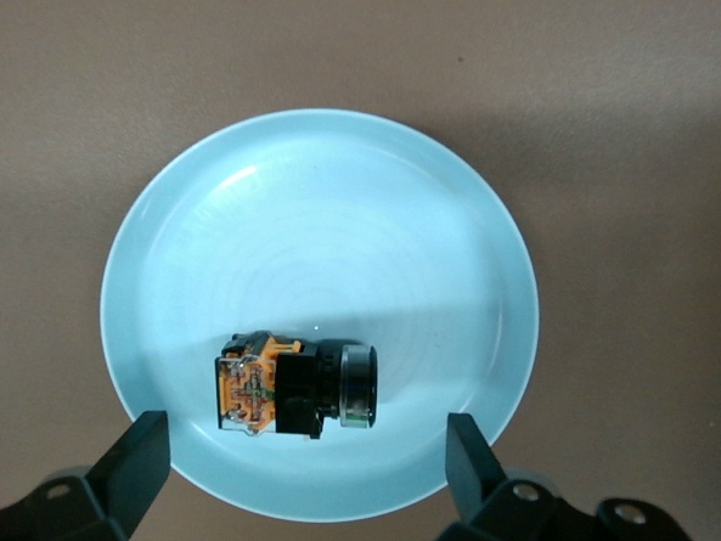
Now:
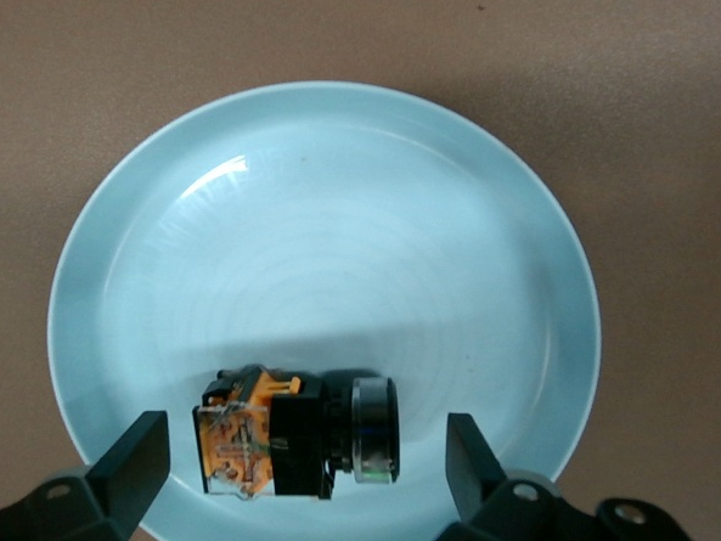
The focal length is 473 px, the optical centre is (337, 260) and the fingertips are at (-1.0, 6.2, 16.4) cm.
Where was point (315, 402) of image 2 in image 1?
[312, 360]
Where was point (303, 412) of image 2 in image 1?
[302, 367]
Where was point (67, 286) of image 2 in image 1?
[120, 257]
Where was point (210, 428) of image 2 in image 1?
[228, 375]
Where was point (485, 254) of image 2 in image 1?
[455, 255]
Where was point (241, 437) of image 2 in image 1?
[252, 383]
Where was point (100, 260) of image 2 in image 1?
[145, 239]
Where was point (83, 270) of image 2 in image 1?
[132, 246]
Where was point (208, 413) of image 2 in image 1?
[227, 363]
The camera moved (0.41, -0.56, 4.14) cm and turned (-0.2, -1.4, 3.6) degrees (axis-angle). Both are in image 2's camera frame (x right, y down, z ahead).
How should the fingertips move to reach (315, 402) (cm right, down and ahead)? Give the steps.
Match in image 1: (312, 360)
Lens distortion: small
Without the rotation = (312, 360) rotated by (0.2, 1.4, -3.6) degrees = (330, 359)
Parallax in y = 359 - 402 = -43 px
Pixels from centre = 359 - 260 = 99 px
Depth = (focal length * move down - pixels from centre * move ahead) / parallax = (473 * (-0.56) - 99 * 4.14) / (-43) = (-264.88 - 409.86) / (-43) = -674.74 / (-43) = 15.7 cm
Right of the camera = (x - centre x) * depth / focal length = (315 - 337) * 15.7 / 473 = -0.7 cm
Down from the camera = (y - centre y) * depth / focal length = (402 - 260) * 15.7 / 473 = 4.7 cm
From the fingertips = (right, down, depth) - fingertips = (-0.7, 4.7, 15.7) - (-1.0, 6.2, 16.4) = (0.3, -1.5, -0.7) cm
Would the fingertips close on that exact spot? maybe
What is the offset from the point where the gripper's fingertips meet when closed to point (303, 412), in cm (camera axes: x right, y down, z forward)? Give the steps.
Match in image 1: (302, 367)
Lens distortion: small
Without the rotation = (302, 367) rotated by (0.2, 1.4, -3.6) degrees = (320, 367)
Parallax in y = 367 - 412 = -45 px
Pixels from centre = 367 - 260 = 107 px
Depth = (focal length * move down - pixels from centre * move ahead) / parallax = (473 * (-0.56) - 107 * 4.14) / (-45) = (-264.88 - 442.98) / (-45) = -707.86 / (-45) = 15.7 cm
Right of the camera = (x - centre x) * depth / focal length = (303 - 337) * 15.7 / 473 = -1.1 cm
Down from the camera = (y - centre y) * depth / focal length = (412 - 260) * 15.7 / 473 = 5.0 cm
From the fingertips = (right, down, depth) - fingertips = (-1.1, 5.0, 15.7) - (-1.0, 6.2, 16.4) = (-0.1, -1.2, -0.7) cm
Would the fingertips close on that exact spot? maybe
